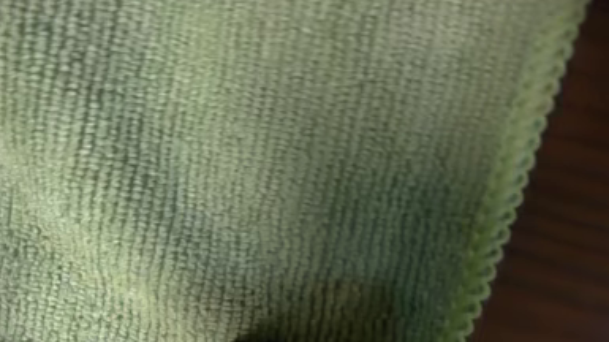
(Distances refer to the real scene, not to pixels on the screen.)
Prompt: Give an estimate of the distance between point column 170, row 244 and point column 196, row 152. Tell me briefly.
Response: Close to 1.6 cm.

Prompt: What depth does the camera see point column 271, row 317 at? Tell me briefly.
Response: Looks like 8.7 cm.

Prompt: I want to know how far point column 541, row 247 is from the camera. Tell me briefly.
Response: 8.4 cm from the camera.

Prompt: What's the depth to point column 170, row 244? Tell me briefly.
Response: Its depth is about 8.4 cm.

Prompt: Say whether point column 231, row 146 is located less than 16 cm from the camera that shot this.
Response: yes

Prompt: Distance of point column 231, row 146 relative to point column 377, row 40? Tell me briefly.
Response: Estimated: 2.8 cm.

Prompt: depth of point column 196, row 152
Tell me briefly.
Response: 8.3 cm from the camera.

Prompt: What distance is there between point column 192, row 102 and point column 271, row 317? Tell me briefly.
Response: About 3.8 cm apart.

